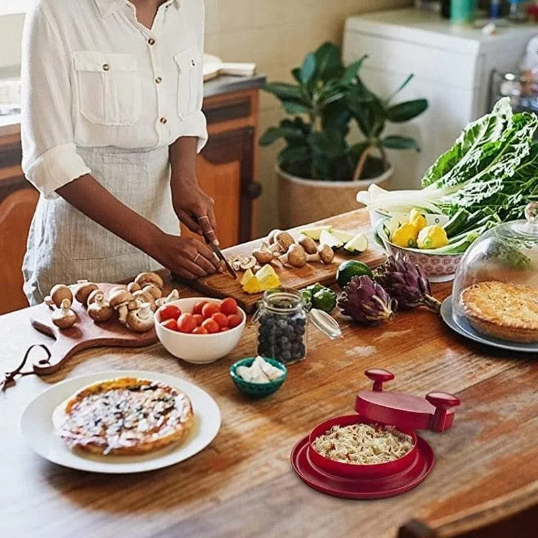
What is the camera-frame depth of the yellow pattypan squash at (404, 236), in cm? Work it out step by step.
Opposite edges: (391, 235), (417, 235)
True span across the view ≈ 5.1 cm
Apparent span = 417 - 391 = 26 px
Focal length ≈ 990 px
Depth = focal length · true span / apparent span = 990 · 5.1 / 26 = 194.2 cm
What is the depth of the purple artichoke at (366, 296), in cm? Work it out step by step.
Opposite edges: (343, 287), (390, 319)
True span across the view ≈ 9.8 cm
Apparent span = √((390 - 343)² + (319 - 287)²) = 57 px
Depth = focal length · true span / apparent span = 990 · 9.8 / 57 = 170.2 cm
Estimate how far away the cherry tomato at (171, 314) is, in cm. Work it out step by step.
Opposite edges: (158, 313), (181, 313)
True span across the view ≈ 3.8 cm
Apparent span = 181 - 158 = 23 px
Depth = focal length · true span / apparent span = 990 · 3.8 / 23 = 163.6 cm
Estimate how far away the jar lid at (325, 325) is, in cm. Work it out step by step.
Opposite edges: (310, 309), (342, 337)
True span across the view ≈ 7.2 cm
Apparent span = √((342 - 310)² + (337 - 309)²) = 43 px
Depth = focal length · true span / apparent span = 990 · 7.2 / 43 = 165.8 cm
